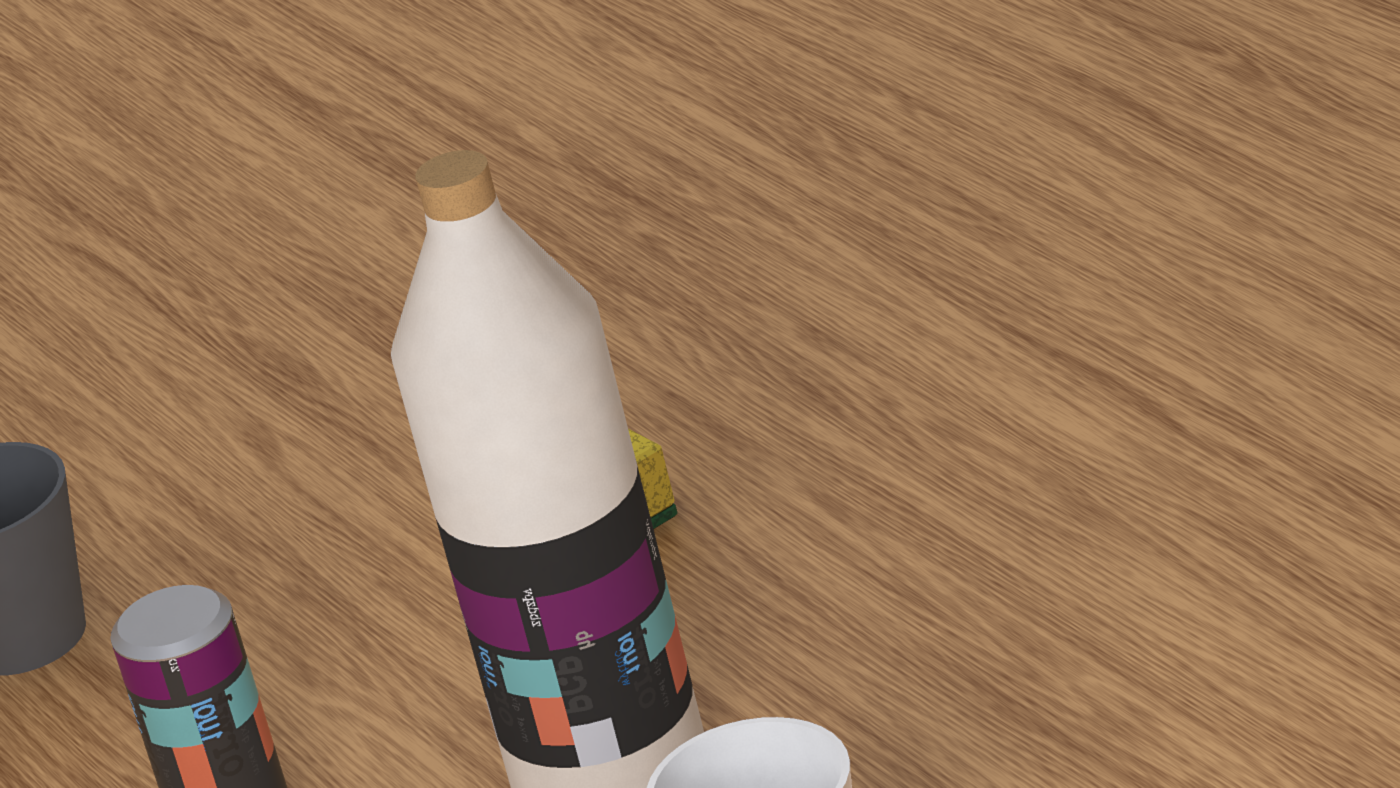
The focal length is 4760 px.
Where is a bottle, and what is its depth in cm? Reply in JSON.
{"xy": [538, 497], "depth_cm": 195.9}
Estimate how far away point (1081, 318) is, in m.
2.34
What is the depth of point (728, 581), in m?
2.20
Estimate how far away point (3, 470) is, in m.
2.28
